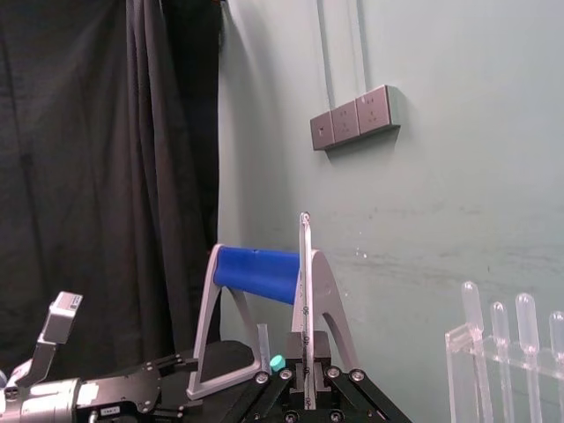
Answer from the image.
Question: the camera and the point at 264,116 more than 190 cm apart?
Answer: No

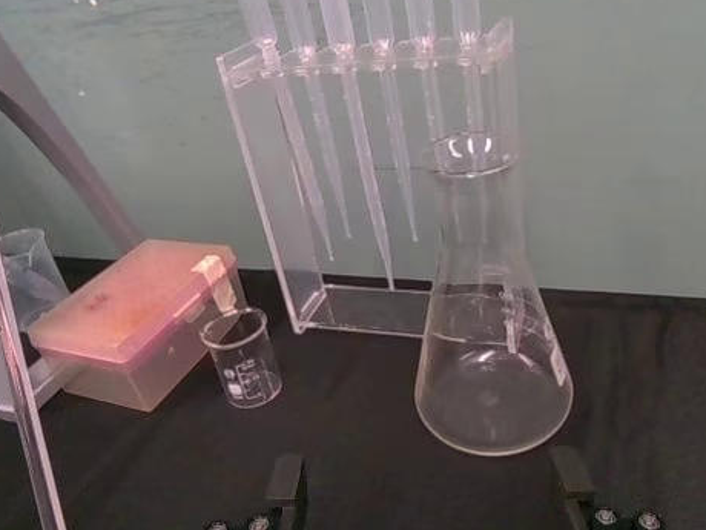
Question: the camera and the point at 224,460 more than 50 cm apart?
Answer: No

